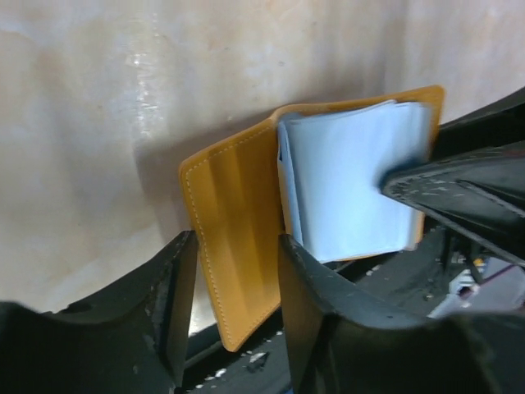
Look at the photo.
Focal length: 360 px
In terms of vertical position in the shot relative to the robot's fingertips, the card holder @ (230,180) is further up.
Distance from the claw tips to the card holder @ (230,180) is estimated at 1.1 inches.
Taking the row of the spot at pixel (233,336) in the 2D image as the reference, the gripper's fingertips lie above it.
